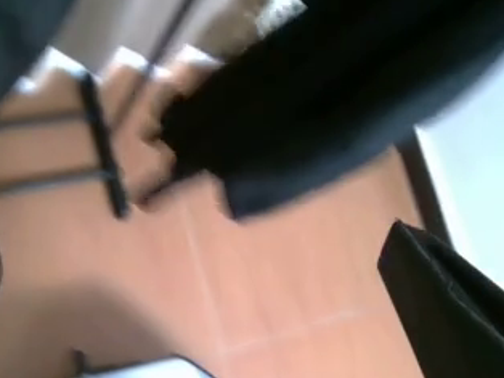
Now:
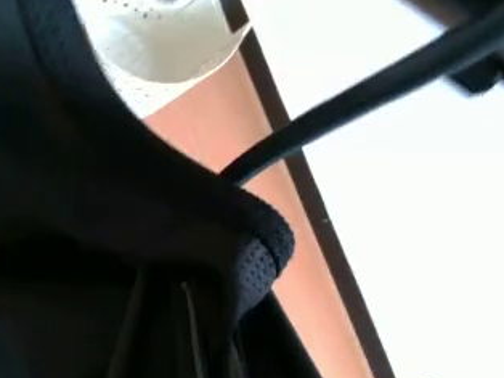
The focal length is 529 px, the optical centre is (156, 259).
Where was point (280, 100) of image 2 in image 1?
[424, 161]
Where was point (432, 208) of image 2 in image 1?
out of view
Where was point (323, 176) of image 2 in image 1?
[461, 240]
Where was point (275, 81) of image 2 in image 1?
[421, 142]
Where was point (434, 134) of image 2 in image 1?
out of view
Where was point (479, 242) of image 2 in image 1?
out of view
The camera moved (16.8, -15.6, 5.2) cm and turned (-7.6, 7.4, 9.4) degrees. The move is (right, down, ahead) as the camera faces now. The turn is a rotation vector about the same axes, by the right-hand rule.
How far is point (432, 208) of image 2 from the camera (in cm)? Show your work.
Same point in image 1: out of view, so can't triangulate
Estimated depth ≈ 139.6 cm
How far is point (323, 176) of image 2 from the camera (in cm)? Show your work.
Same point in image 1: (461, 240)
Lens distortion: small
Without the rotation = (461, 240) rotated by (7.6, -7.4, -9.4) degrees = (368, 130)
Disparity in y = 130 - 176 = -46 px
Pixels from centre = 130 - 259 = -129 px
Depth = (focal length * move down - pixels from centre * move ahead) / disparity = (529 * (-15.6) - (-129) * 5.2) / (-46) = (-8252.4 - (-670.8)) / (-46) = -7581.6 / (-46) = 164.8 cm
